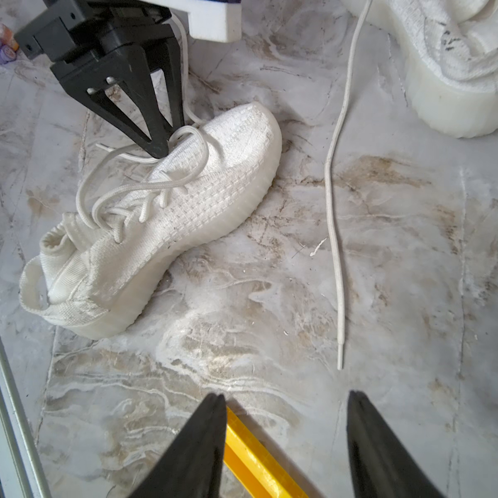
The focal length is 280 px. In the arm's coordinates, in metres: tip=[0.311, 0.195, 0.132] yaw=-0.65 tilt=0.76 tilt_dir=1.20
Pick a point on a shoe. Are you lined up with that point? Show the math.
Shoe: pixel (111, 250)
Going straight down, the gripper lands at: (328, 364)
Gap right in the image ≈ -0.145 m
Gap up in the image ≈ 0.073 m
Image right, in the arm's axes = (cos(yaw), sin(yaw)) = (cos(-0.65), sin(-0.65)) = (0.796, -0.605)
Image up, in the arm's axes = (-sin(yaw), cos(yaw)) = (0.605, 0.796)
Move = gap right × image right + gap up × image up = -0.145 × (0.796, -0.605) + 0.073 × (0.605, 0.796) = (-0.071, 0.146) m
New position = tip + move = (0.311, 0.195) + (-0.071, 0.146) = (0.240, 0.341) m
Length of the move = √((-0.071)² + 0.146²) = 0.162 m
Lined up (within 0.02 m)? 0.162 ≥ 0.02, so no
